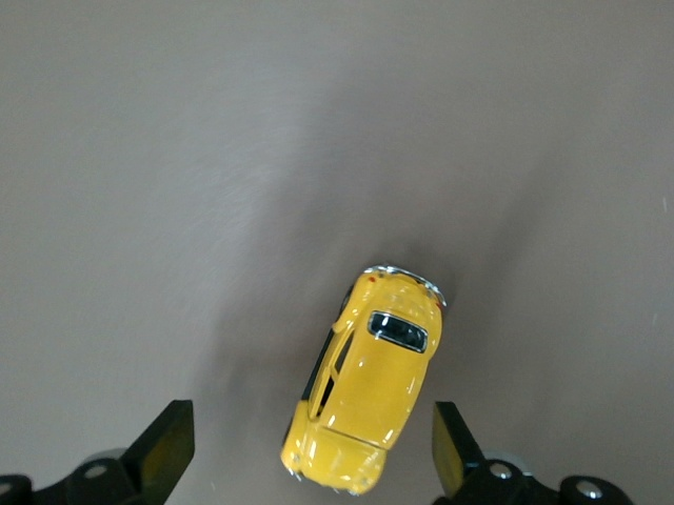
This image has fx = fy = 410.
would the yellow beetle car @ (354, 407) be more than 1.9 cm across
yep
How long is the yellow beetle car @ (354, 407) from one end to the other, in cm?
It's about 9.9 cm long.
Depth estimate for the yellow beetle car @ (354, 407), please. (in cm)
Somewhere near 16.8 cm.
